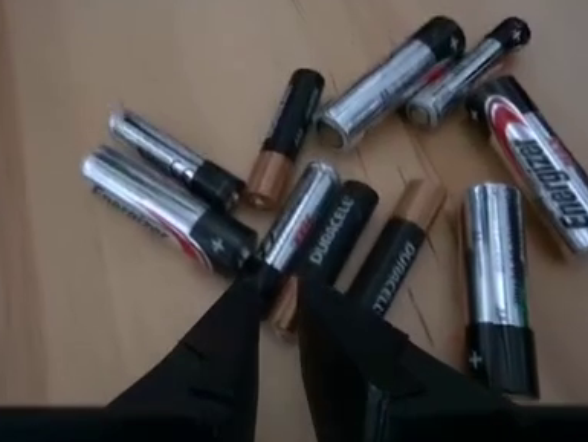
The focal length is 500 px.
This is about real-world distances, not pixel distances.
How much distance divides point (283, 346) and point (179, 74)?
0.089 metres

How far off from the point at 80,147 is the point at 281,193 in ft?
0.204

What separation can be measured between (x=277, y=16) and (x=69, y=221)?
94 mm

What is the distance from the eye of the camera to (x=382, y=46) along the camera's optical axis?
6.22 inches

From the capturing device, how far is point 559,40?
16.0 cm

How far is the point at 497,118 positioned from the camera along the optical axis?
13.5 cm

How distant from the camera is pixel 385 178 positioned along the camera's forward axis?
139 mm

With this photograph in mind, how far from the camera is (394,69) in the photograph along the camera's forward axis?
5.48 inches

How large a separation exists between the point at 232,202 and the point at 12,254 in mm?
62

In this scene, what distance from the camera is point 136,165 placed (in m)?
0.128

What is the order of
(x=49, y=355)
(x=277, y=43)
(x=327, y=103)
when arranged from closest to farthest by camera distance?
(x=49, y=355) → (x=327, y=103) → (x=277, y=43)

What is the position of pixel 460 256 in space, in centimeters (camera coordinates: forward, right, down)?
(12.9, 4.1, 0.9)

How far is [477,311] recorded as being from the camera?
0.115 m

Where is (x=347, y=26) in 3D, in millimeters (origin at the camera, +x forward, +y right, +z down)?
(161, 17, -62)

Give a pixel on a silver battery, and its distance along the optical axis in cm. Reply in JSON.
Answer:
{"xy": [295, 214], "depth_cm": 12.2}

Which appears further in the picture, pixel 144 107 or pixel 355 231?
pixel 144 107

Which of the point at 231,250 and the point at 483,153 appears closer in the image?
the point at 231,250

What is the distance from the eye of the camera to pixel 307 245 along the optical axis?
0.400ft
